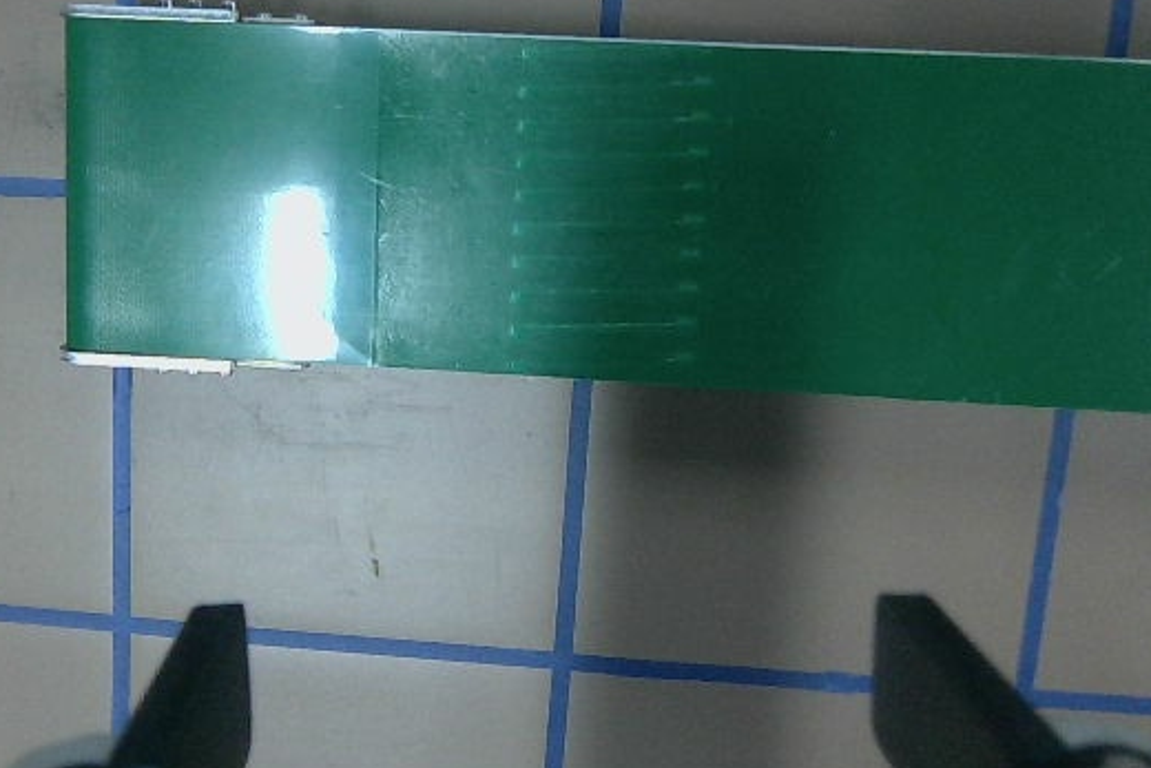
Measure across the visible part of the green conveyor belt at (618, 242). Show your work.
Physical span ~ 14.4 cm
Opposite edges: (612, 376), (629, 40)
Span in pixels = sqrt((629 - 612)**2 + (376 - 40)**2) = 336 px
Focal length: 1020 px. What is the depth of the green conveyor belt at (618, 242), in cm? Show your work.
Depth = focal length * physical span / span in pixels = 1020 * 14.4 / 336 = 43.7 cm
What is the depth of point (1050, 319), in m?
0.434
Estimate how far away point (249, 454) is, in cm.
54.2
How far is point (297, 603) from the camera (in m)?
0.551
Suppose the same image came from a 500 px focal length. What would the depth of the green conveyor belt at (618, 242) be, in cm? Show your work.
Depth = focal length * physical span / span in pixels = 500 * 14.4 / 336 = 21.4 cm
